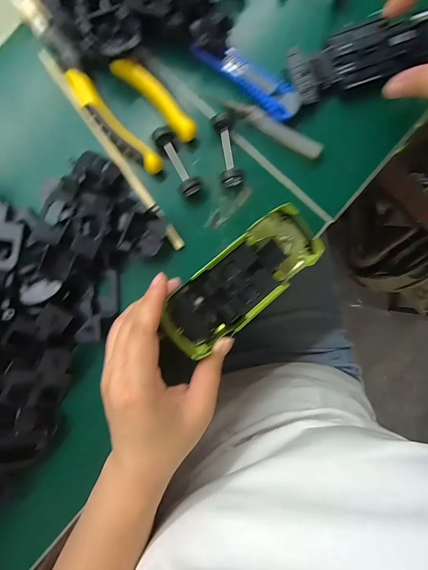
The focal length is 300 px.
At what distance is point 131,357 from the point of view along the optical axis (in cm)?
19.3

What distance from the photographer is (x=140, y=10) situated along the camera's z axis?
223 millimetres

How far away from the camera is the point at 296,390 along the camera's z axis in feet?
1.126

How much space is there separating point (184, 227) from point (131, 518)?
8.81 inches

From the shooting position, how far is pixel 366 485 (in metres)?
0.208

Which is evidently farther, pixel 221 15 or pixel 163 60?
pixel 163 60

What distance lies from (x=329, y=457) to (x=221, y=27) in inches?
13.58

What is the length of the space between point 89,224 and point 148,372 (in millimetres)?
131

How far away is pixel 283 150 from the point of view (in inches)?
10.29

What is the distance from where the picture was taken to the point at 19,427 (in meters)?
0.231

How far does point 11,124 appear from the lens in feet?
0.885

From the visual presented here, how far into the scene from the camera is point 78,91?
237 millimetres

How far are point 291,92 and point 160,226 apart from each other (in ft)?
0.500

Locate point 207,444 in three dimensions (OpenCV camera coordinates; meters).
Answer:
(-0.006, 0.164, 0.307)

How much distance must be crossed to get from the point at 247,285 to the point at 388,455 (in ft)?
0.535

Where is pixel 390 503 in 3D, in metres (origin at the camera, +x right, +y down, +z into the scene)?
(0.116, 0.142, 0.193)

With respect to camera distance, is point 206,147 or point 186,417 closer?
point 186,417

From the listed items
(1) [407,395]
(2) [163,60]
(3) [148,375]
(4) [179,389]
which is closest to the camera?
(3) [148,375]

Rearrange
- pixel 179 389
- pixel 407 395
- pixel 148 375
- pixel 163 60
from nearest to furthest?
1. pixel 148 375
2. pixel 179 389
3. pixel 163 60
4. pixel 407 395

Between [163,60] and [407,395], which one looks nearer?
[163,60]

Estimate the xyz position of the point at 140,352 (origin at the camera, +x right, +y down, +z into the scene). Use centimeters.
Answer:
(-4.7, 4.3, 19.3)

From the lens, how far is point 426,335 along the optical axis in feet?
3.549

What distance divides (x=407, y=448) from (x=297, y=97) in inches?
11.19
